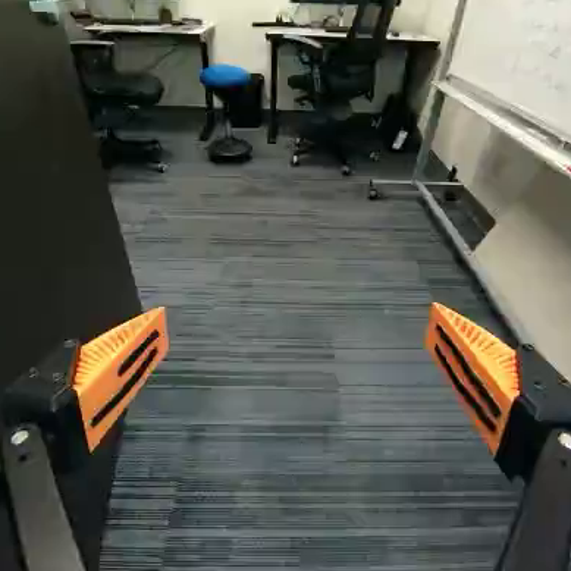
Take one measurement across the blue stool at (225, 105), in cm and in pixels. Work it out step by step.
Real size ≈ 59.6 cm
Opposite edges: (225, 65), (227, 161)
Apparent size = √((227 - 225)² + (161 - 65)²) = 96 px
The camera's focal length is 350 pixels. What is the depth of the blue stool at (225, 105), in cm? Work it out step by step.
Distance from the camera = focal length · real size / apparent size = 350 · 59.6 / 96 = 217.3 cm
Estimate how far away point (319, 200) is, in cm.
206.8
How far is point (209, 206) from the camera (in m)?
1.963
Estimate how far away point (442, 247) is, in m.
1.728
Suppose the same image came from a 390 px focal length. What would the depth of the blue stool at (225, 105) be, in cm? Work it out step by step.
Distance from the camera = focal length · real size / apparent size = 390 · 59.6 / 96 = 242.1 cm
